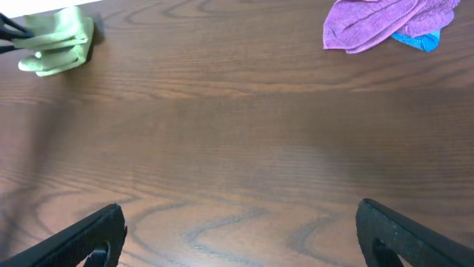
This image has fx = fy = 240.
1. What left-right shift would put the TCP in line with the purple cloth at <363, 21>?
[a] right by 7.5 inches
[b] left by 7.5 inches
a
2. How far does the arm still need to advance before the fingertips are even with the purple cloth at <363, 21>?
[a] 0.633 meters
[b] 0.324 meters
b
